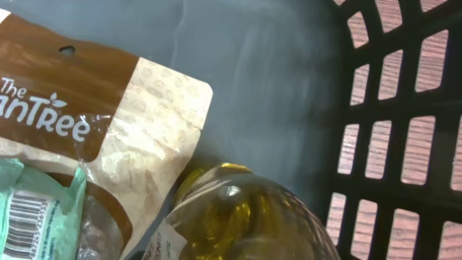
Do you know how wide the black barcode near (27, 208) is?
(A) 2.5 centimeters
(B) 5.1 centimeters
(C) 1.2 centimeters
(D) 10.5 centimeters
C
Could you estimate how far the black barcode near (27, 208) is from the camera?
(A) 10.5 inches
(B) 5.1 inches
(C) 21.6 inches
B
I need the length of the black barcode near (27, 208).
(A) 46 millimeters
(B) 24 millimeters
B
